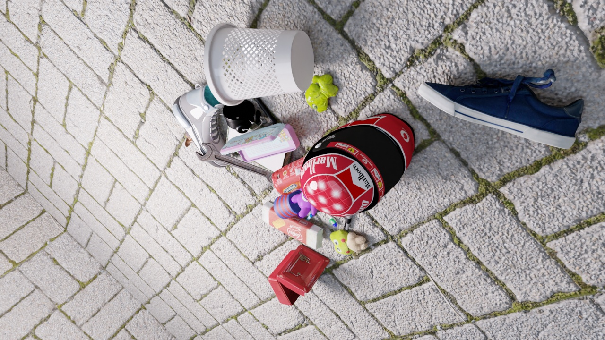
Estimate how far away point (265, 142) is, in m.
1.131
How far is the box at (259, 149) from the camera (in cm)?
126.8
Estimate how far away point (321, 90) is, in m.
1.041
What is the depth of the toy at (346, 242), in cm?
130.5
